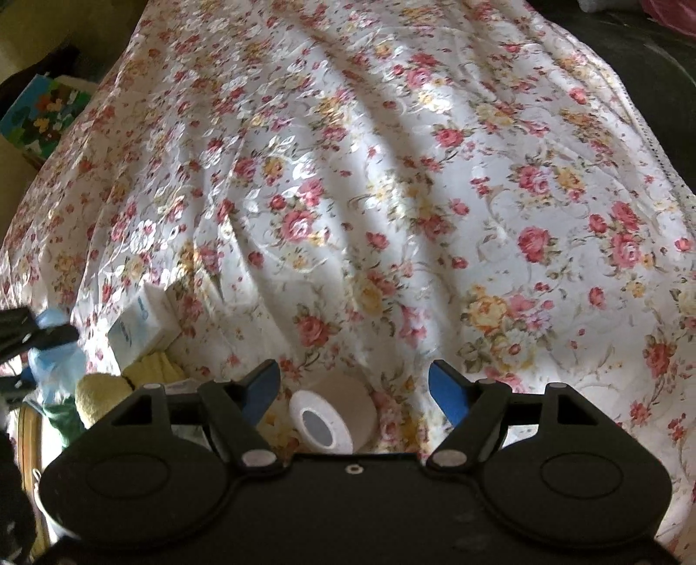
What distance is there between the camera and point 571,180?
0.189 meters

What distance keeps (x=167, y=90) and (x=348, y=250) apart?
43.7 centimetres

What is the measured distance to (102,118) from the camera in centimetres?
32.1

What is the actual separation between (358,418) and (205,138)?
32.8 cm

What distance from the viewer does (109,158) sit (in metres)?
0.333

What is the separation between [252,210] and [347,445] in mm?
190

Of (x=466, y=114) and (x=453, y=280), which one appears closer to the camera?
(x=453, y=280)

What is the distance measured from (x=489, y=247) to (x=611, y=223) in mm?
97

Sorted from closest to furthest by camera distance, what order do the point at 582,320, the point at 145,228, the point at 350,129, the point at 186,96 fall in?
the point at 582,320 < the point at 350,129 < the point at 145,228 < the point at 186,96

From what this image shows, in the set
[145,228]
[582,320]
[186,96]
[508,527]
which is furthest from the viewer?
[186,96]

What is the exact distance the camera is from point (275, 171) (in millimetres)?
261

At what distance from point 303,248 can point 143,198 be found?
9.33 inches

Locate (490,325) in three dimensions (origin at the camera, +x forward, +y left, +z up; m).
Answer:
(0.173, -0.076, -0.022)

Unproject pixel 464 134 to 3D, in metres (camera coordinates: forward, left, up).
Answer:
(0.221, -0.083, 0.117)

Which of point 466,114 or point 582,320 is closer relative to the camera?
point 582,320

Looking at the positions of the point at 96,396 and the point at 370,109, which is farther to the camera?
the point at 370,109

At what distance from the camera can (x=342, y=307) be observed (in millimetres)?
202

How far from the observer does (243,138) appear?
291 millimetres

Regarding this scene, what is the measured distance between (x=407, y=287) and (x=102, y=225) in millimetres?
367

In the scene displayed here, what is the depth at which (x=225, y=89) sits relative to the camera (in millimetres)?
351

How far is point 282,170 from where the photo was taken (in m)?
0.258

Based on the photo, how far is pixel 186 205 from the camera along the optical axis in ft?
0.882

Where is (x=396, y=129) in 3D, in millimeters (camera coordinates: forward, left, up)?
(243, -32, 129)
